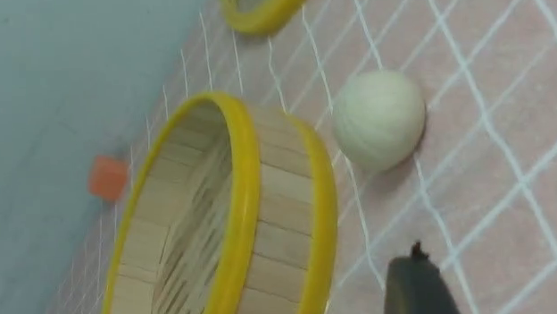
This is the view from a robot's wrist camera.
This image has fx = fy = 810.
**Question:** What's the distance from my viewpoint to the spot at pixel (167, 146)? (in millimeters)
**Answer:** 607 mm

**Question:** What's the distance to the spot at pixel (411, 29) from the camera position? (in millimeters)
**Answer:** 460 mm

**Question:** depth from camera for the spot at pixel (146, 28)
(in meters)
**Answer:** 0.854 m

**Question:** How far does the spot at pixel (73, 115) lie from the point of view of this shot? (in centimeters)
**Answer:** 91.5 cm

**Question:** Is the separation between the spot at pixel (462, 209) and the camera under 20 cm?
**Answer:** no

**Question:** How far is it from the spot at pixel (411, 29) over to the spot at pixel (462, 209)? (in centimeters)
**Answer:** 12.3 cm

